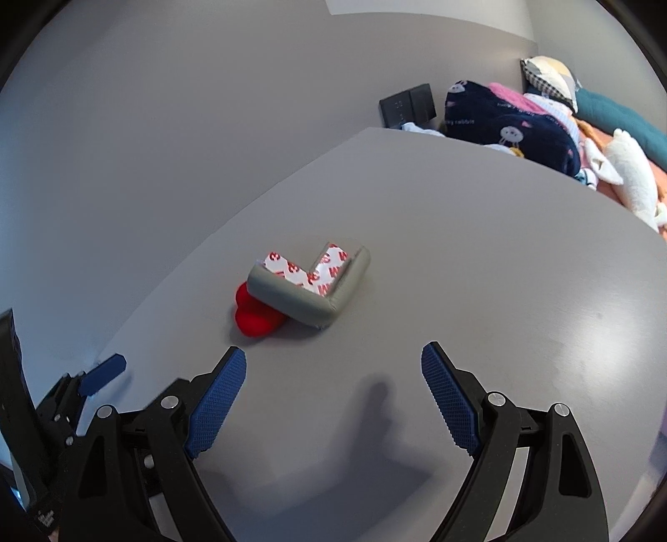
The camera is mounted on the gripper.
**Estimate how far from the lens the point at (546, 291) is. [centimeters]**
Approximately 13.3 centimeters.

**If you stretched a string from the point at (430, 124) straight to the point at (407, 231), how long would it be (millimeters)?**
Somewhere around 431 millimeters.

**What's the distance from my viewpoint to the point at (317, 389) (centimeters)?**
14.9 centimeters, roughly.

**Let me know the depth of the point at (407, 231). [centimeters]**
It's roughly 20.7 centimeters from the lens.

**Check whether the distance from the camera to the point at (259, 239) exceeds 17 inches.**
no

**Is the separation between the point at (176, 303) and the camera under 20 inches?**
yes

